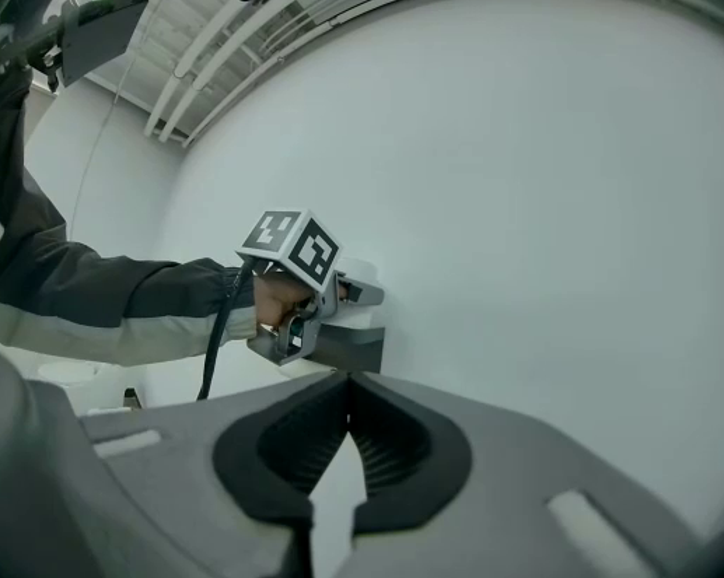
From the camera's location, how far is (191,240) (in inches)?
35.05

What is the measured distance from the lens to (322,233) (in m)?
0.21

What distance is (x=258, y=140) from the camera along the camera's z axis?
2.437 feet

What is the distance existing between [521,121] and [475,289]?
0.37 m

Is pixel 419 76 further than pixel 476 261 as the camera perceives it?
Yes

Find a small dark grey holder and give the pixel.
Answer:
(353, 347)

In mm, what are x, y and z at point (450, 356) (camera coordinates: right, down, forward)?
(139, 108, 321)

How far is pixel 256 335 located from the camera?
0.23m

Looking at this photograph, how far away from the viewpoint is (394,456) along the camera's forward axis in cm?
7.5

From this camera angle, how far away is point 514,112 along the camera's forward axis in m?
0.30

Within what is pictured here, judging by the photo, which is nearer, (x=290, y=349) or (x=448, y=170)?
(x=290, y=349)

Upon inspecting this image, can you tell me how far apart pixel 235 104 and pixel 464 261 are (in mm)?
1925

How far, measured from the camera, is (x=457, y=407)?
7.4cm

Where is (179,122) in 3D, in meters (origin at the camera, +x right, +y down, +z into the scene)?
(-1.751, -1.564, 1.245)

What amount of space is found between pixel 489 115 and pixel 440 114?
4.45 inches

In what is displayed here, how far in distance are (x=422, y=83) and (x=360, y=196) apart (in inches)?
15.51

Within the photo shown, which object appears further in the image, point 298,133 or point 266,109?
point 266,109

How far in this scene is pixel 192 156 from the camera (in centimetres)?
134.0
